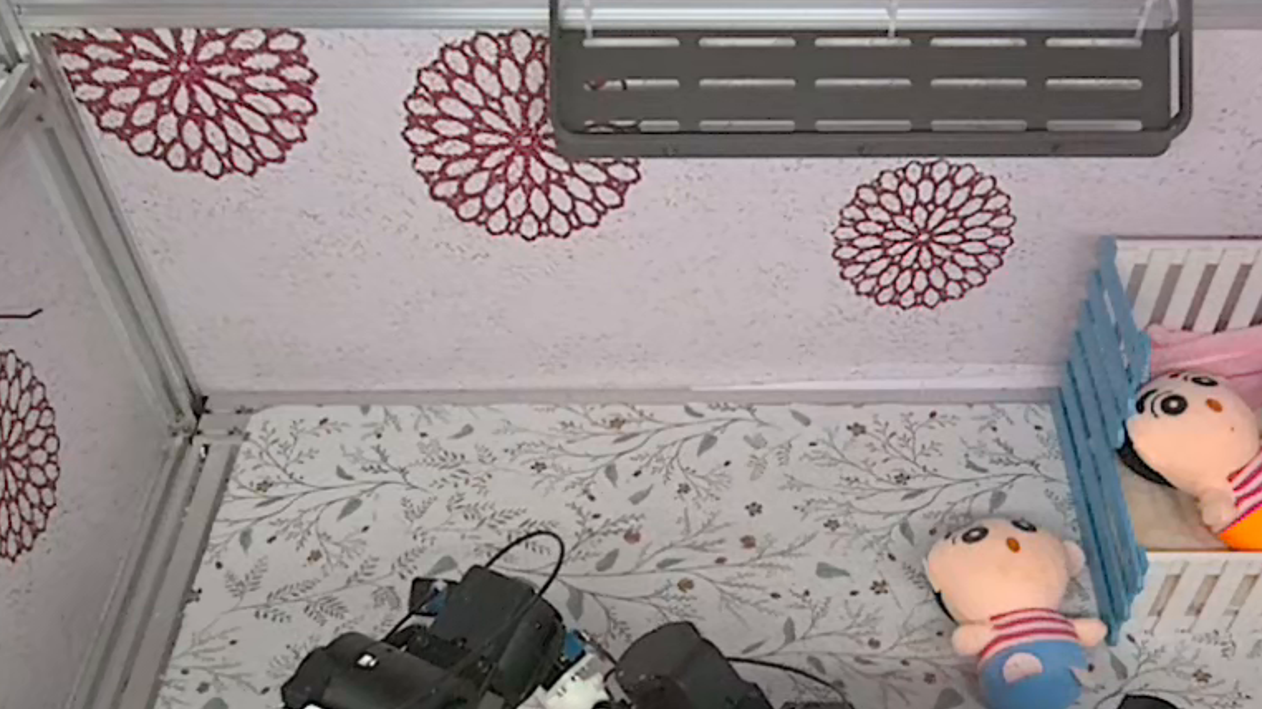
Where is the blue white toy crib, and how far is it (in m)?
(1261, 439), 1.046 m
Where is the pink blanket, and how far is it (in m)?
(1261, 360), 1.122 m
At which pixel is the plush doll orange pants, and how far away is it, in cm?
(1198, 431), 103.5 cm
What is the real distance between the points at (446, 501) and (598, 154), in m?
0.35
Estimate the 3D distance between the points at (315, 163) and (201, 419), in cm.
33.2
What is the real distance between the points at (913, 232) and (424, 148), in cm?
44.9
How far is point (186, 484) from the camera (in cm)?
121.0
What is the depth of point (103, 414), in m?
1.15
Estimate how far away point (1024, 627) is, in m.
0.99
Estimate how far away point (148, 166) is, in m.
1.07
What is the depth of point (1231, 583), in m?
1.01
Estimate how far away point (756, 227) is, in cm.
114.5
